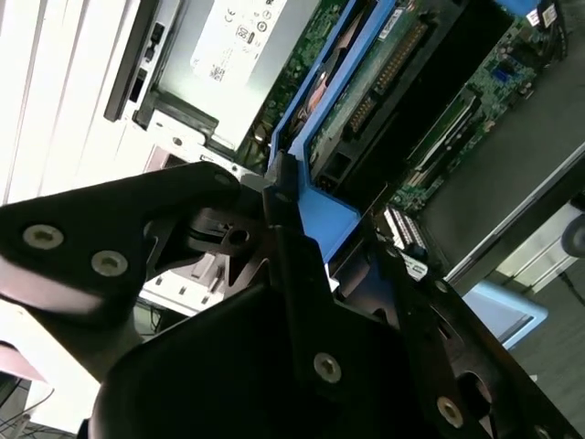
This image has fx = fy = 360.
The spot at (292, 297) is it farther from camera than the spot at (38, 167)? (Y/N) N
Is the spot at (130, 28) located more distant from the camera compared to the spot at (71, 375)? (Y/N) Y
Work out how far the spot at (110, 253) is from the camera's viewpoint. approximately 69 mm
